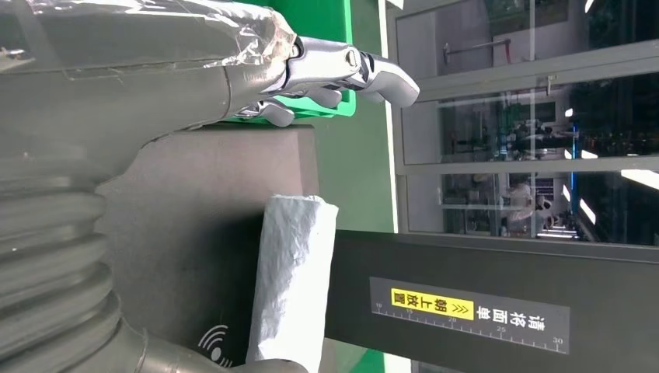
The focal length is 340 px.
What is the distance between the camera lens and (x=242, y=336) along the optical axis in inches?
13.82
